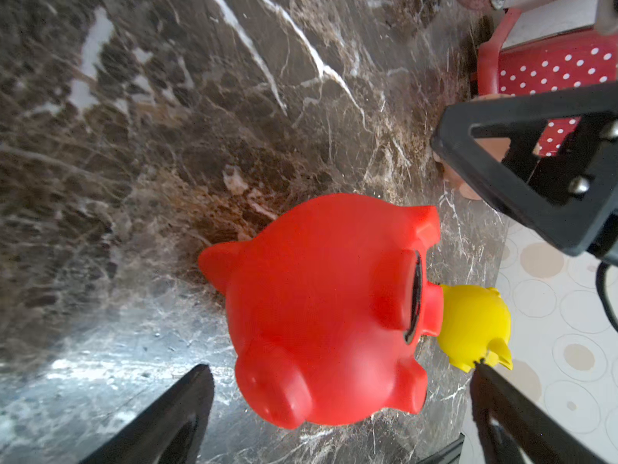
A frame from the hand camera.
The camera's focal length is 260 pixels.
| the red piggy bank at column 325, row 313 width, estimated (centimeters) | 11.1 |
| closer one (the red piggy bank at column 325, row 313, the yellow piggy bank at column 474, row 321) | red piggy bank |
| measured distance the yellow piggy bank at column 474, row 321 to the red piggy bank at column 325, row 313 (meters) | 0.353 |
